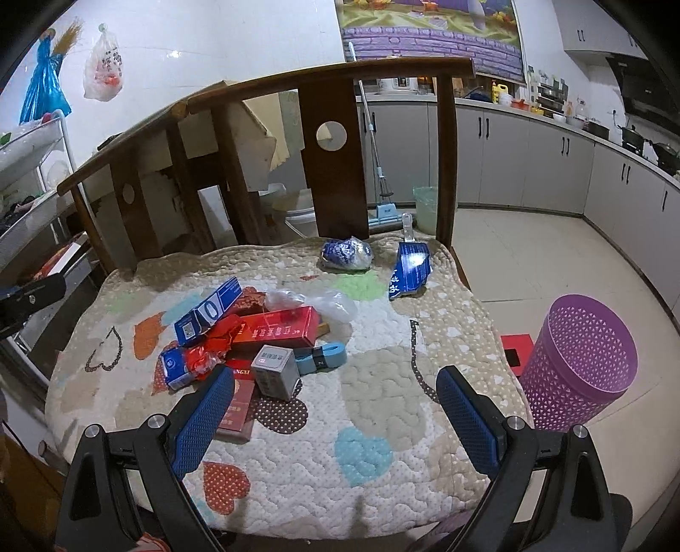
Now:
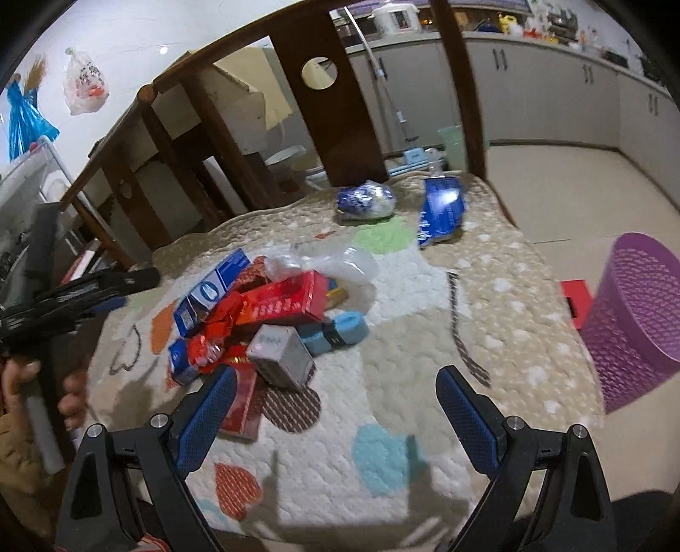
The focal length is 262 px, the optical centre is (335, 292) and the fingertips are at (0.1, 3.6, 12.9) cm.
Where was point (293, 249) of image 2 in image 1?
[280, 286]
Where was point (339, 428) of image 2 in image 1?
[324, 431]
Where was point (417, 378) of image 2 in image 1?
[384, 396]
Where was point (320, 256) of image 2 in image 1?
[312, 296]
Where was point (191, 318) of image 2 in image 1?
[193, 331]
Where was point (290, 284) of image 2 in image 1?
[290, 314]
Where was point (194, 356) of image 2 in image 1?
[192, 365]
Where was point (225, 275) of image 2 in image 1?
[223, 298]
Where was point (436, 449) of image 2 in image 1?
[400, 447]
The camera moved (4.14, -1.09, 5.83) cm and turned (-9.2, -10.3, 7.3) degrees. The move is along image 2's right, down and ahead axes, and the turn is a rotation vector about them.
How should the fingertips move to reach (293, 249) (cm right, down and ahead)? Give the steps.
Same point in image 1: (280, 286)
Lens distortion: small
With the camera's turn undone = (280, 286) rotated by (9.2, 10.3, -7.3) degrees = (324, 248)
Parallax in x = 324 − 293 = 31 px
Pixels from centre = 324 − 335 = -11 px
Depth = (focal length × move right − pixels from centre × move ahead) / parallax = (262 × 4.14 − (-11) × 5.83) / 31 = (1084.68 − (-64.13)) / 31 = 1148.81 / 31 = 37.1 cm
Right of the camera = (x − centre x) × depth / focal length = (293 − 335) × 37.1 / 262 = -5.9 cm
Down from the camera = (y − centre y) × depth / focal length = (249 − 292) × 37.1 / 262 = -6.1 cm
Offset = (right, down, depth) − fingertips = (-5.9, -6.1, 37.1) − (0.1, 3.6, 12.9) = (-6.0, -9.7, 24.2) cm
Between the fingers? no
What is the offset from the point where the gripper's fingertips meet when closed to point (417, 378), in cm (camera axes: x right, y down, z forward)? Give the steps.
Same point in image 1: (384, 396)
Lens distortion: too large to triangulate
Depth by eye ≈ 18.3 cm
Right of the camera ≈ 6.2 cm
Down from the camera ≈ 6.5 cm
Offset = (right, down, depth) − fingertips = (6.2, 6.5, 18.3) − (0.1, 3.6, 12.9) = (6.1, 2.9, 5.4) cm
Between the fingers? no
